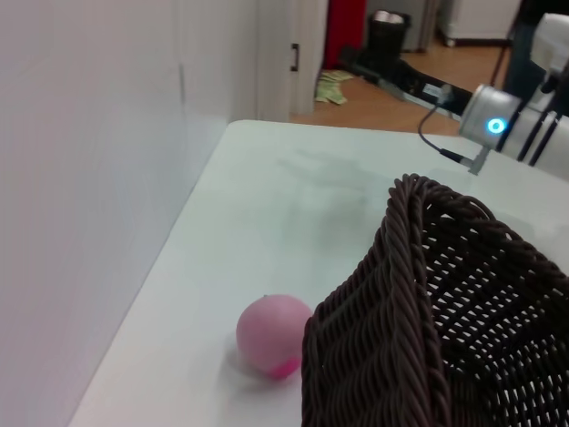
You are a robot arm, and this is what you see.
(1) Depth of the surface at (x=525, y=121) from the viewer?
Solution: 493 millimetres
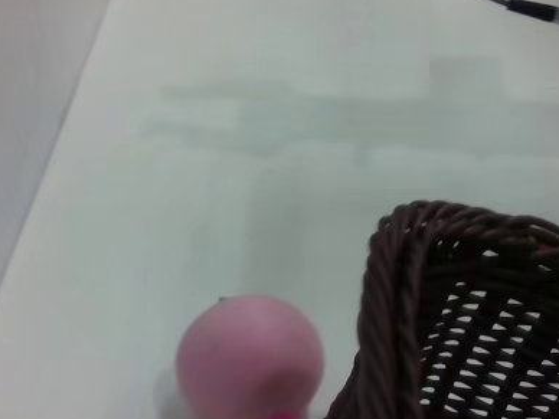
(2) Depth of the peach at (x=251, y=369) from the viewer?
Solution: 361 millimetres
